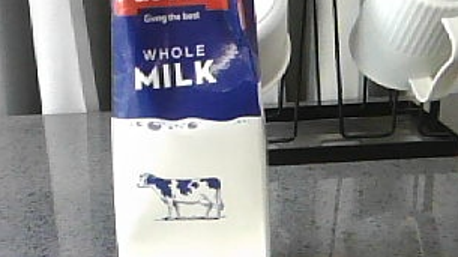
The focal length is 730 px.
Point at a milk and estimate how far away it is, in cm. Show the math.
Pixel: (186, 113)
Opposite edges: (111, 111), (260, 106)
Size in pixels = √((260 - 111)² + (111 - 106)²) = 149 px
Real size ≈ 6.5 cm
Depth = focal length · real size / size in pixels = 730 · 6.5 / 149 = 31.8 cm
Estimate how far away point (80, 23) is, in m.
0.732
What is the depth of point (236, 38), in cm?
31.5
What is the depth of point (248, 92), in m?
0.318
